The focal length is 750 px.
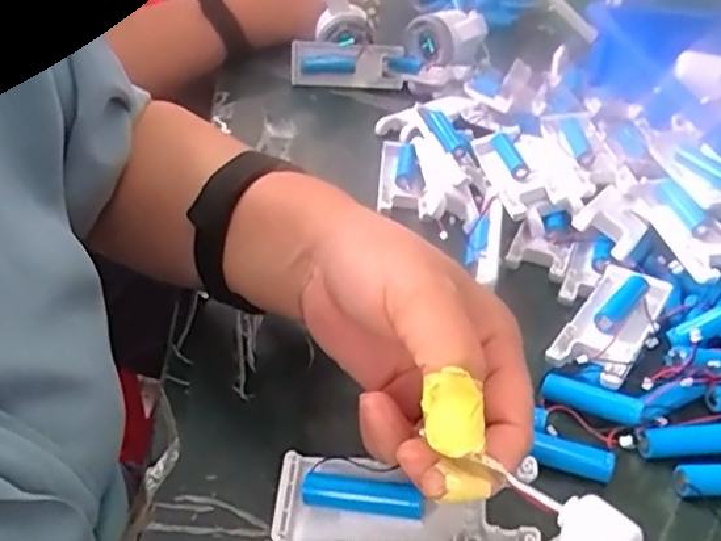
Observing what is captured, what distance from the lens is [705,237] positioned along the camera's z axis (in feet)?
1.547

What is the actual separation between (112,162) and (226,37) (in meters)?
0.380

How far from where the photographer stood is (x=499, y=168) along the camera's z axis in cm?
55.0

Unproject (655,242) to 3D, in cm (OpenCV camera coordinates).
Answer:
(19.2, -1.8, 48.8)

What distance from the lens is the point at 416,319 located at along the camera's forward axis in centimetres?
25.7

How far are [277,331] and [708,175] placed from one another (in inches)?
12.05

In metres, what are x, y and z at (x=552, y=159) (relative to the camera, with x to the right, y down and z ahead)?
(0.138, -0.080, 0.537)

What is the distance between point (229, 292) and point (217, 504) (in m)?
0.097

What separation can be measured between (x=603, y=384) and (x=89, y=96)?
0.290 meters

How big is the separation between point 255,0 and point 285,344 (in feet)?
1.717

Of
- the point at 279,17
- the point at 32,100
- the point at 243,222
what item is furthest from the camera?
the point at 279,17

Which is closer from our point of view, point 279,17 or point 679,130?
point 679,130

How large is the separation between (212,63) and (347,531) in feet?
1.733

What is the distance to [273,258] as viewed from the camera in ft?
1.084

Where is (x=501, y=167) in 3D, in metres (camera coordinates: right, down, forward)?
(0.103, -0.076, 0.550)

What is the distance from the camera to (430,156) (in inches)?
22.19

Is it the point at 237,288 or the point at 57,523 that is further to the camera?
the point at 237,288

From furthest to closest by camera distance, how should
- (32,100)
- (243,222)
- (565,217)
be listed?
(565,217) > (243,222) > (32,100)

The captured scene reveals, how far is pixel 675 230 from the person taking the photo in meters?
0.484

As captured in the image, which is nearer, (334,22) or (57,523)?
(57,523)

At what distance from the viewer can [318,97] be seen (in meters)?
0.692

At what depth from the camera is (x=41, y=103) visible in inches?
12.48

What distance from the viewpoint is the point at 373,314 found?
277 mm
